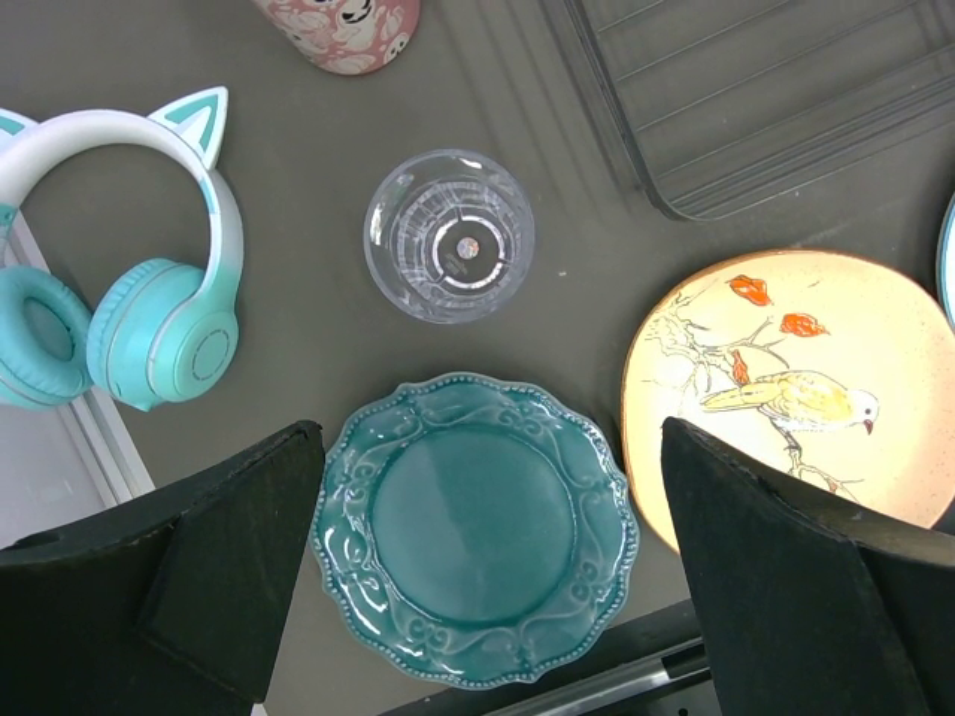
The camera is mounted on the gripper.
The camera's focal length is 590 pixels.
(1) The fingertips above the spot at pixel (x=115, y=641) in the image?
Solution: Yes.
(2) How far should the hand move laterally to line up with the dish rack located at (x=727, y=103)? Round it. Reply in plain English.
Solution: The lateral move that lines the hand up with the dish rack is 14 cm right.
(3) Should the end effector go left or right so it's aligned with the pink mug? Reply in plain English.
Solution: With the gripper as reference, the pink mug sits to the left.
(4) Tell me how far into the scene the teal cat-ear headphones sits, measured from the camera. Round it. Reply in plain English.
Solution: The picture puts the teal cat-ear headphones at a depth of 32 cm.
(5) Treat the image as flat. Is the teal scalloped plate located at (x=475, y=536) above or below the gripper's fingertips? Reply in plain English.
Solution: The teal scalloped plate located at (x=475, y=536) appears below the gripper's fingertips in the image.
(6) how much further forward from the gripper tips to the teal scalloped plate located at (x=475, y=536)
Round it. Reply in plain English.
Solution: The axial distance from the jaws to the teal scalloped plate is 7 cm.
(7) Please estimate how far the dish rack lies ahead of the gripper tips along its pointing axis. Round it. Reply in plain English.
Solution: The approach depth from the fingertips to the dish rack is about 26 cm.
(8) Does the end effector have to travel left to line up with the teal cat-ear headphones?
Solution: yes
